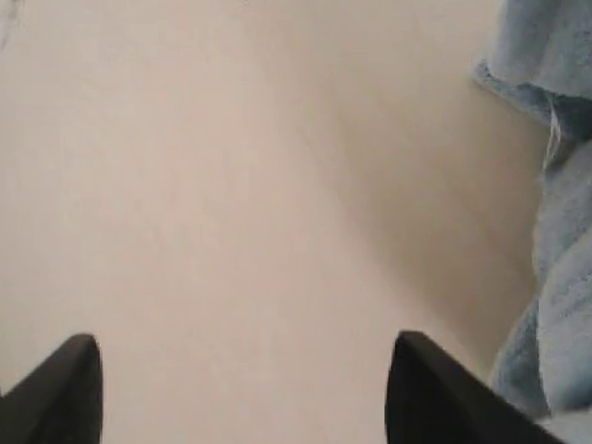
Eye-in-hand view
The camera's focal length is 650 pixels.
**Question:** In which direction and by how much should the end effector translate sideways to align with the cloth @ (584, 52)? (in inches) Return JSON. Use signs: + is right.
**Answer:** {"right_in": 5.0}

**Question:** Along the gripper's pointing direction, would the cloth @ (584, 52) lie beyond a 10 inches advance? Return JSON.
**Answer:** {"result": false}

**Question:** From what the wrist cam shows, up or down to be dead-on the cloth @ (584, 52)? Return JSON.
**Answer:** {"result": "up"}

